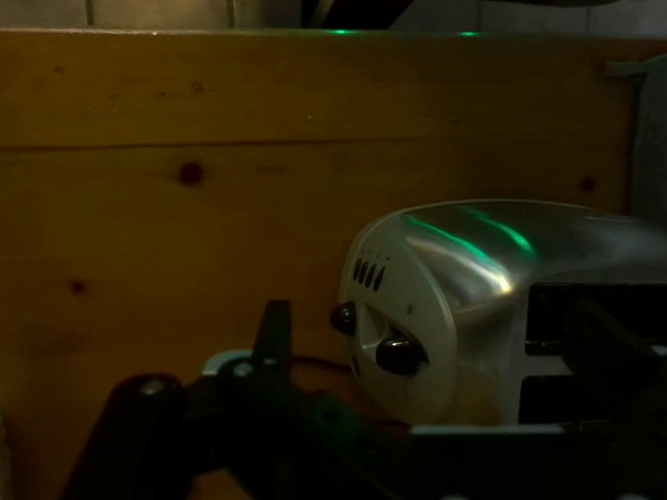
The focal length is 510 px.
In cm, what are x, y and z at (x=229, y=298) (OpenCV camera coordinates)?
(-8.4, 3.9, 41.0)

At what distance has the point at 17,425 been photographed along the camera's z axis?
0.394 metres

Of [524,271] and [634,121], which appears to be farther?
[634,121]

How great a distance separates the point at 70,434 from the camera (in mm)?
402

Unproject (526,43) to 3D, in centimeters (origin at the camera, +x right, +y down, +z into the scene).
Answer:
(16.0, -17.1, 42.2)

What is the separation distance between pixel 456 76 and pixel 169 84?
225 mm

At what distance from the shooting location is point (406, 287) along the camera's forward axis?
291 millimetres

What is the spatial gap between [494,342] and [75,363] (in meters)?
0.316

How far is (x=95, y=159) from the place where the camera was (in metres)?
0.378

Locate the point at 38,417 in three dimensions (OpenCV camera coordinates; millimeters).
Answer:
(-229, 131, 396)

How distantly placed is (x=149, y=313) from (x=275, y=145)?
0.542ft

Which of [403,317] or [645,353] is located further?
[403,317]

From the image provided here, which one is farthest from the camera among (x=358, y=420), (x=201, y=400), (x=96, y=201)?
(x=96, y=201)

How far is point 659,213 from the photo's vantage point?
1.519 ft

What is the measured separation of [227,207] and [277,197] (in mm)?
40

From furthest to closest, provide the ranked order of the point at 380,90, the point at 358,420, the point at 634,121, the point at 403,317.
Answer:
the point at 634,121 → the point at 380,90 → the point at 403,317 → the point at 358,420

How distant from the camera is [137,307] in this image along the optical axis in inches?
15.66

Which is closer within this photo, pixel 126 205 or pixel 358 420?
pixel 358 420

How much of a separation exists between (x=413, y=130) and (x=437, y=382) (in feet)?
0.742

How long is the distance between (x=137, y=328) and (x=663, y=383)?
37.2 centimetres

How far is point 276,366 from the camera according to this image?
12.3cm

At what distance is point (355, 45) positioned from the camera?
399mm

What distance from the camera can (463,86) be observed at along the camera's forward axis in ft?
1.373
